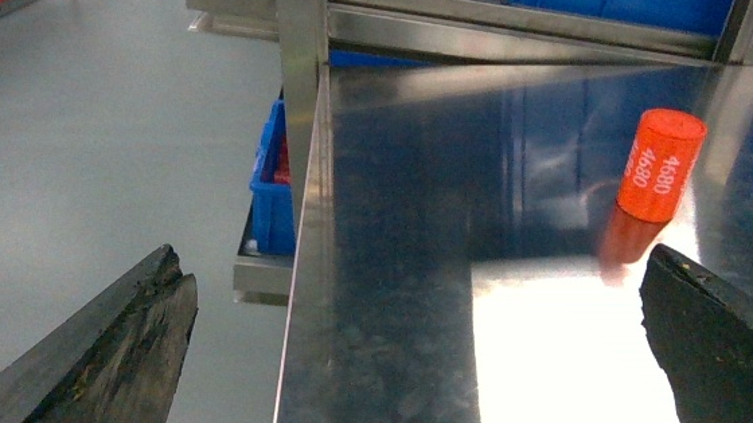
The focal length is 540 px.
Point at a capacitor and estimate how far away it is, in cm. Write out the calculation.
Pixel: (660, 165)
Endpoints: (642, 220), (678, 110)
Size in pixels = √((678 - 642)² + (220 - 110)²) = 116 px
Physical size ≈ 9.4 cm
Depth = focal length · physical size / size in pixels = 540 · 9.4 / 116 = 43.8 cm
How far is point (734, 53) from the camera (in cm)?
75.3
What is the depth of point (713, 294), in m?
0.082
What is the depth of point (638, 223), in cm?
44.7
